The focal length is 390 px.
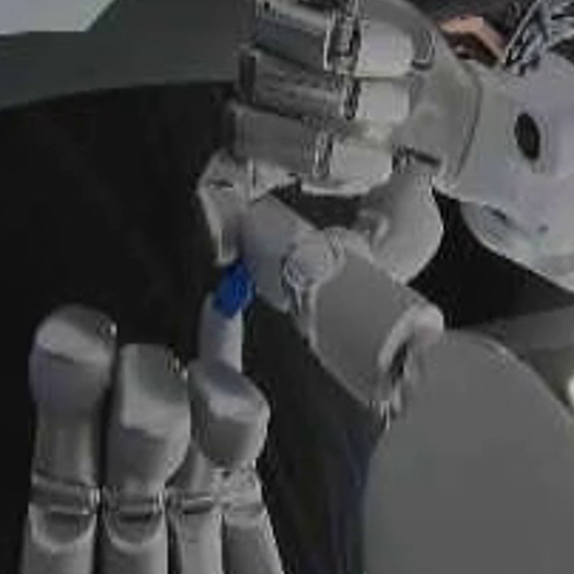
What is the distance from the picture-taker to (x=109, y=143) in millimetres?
843

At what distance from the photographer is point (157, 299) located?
2.941ft

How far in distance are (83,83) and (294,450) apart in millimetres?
1185

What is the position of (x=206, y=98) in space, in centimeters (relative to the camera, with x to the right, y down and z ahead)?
(-26.4, -51.1, 124.3)

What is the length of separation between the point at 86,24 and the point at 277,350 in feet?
3.757

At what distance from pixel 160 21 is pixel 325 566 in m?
1.547

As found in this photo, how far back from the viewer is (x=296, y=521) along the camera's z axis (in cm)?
125.5

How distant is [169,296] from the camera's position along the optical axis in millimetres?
930

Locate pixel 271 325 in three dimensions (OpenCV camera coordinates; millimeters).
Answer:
(-55, 107, 1348)

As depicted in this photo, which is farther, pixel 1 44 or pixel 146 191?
pixel 146 191

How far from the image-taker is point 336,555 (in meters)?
1.486

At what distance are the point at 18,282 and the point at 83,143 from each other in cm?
30.7

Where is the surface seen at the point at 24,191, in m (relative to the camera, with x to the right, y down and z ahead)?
(-0.482, -0.165, 0.626)

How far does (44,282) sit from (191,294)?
1.380ft

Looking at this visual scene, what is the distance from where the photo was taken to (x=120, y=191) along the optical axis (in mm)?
850

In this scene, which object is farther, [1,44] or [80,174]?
[80,174]

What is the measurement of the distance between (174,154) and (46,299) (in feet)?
1.754

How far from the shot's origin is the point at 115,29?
12.12 inches

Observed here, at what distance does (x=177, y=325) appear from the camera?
3.073ft

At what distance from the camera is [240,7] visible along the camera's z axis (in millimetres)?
411
